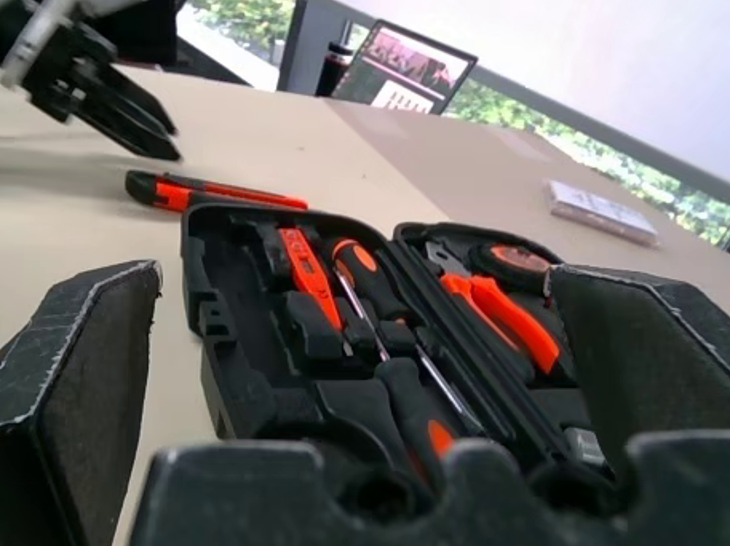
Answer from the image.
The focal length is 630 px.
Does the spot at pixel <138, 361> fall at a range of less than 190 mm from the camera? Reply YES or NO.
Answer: YES
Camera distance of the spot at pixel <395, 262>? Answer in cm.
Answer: 41.4 cm
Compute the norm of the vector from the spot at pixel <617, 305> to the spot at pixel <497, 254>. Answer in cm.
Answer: 38.0 cm
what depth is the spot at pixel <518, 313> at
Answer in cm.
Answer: 38.9 cm
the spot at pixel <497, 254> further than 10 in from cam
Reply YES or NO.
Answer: YES
